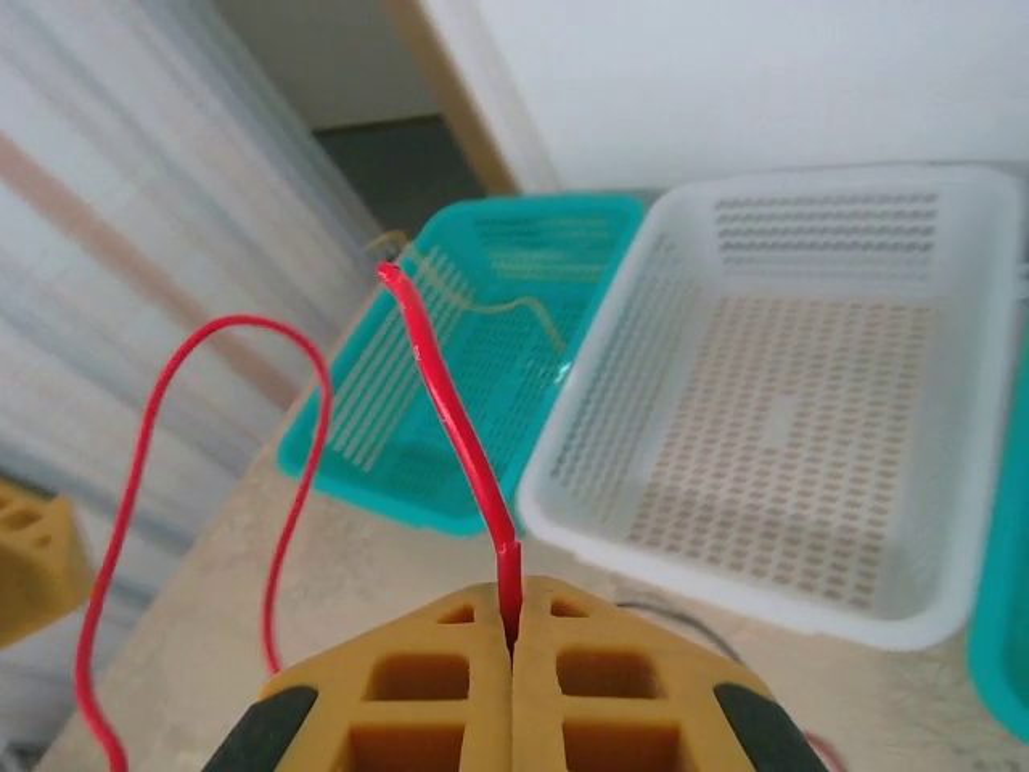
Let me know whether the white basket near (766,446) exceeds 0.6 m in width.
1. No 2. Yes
1
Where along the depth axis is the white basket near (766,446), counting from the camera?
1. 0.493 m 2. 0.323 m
1
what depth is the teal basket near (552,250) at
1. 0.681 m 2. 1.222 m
1
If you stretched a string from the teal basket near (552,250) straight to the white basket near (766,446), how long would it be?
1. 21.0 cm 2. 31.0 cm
2
